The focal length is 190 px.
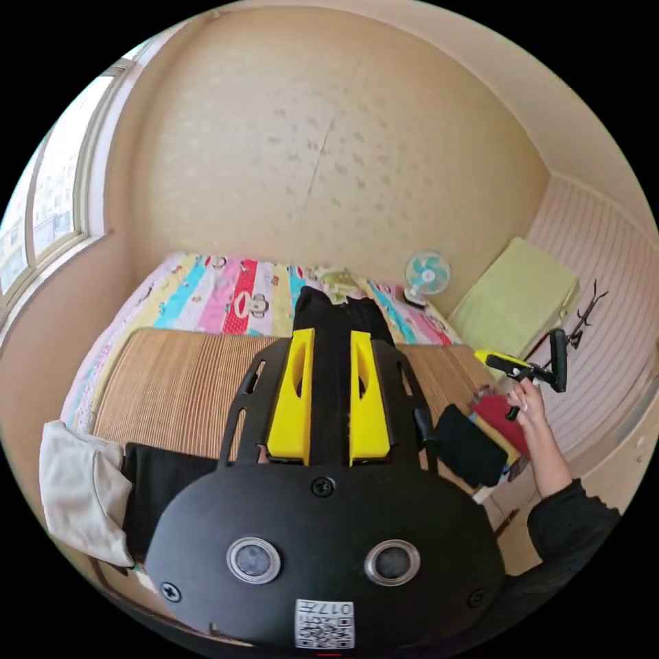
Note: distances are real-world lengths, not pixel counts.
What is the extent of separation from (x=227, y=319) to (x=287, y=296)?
14.72 inches

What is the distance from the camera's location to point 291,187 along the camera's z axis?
1.01 meters

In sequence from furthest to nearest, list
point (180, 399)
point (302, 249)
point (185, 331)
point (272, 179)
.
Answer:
point (302, 249) > point (272, 179) > point (185, 331) > point (180, 399)

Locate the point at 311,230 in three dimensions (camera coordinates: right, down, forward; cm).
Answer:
(-14.1, -73.6, 123.1)

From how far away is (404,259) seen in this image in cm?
149.2

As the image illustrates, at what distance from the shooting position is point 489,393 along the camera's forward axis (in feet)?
2.63

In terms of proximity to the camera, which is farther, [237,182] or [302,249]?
[302,249]

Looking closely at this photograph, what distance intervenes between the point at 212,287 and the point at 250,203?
612mm

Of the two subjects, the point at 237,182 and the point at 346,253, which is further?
the point at 346,253

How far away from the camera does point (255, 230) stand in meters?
1.15

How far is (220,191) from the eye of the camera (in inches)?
35.81

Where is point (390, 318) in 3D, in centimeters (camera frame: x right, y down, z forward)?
(38.5, -11.4, 122.7)

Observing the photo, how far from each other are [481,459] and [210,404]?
0.99 meters

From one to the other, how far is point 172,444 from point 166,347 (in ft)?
1.27

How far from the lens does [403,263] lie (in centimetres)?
151.2

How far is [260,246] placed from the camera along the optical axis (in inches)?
48.29

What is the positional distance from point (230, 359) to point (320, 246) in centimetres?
103.5

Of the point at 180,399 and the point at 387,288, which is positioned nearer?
the point at 180,399

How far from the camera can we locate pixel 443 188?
109.6cm

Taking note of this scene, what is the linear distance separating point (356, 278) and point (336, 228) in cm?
42.5

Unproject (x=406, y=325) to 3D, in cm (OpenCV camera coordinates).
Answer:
(49.8, -7.5, 123.1)

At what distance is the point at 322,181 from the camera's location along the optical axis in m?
1.01

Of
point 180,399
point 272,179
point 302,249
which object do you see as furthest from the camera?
point 302,249
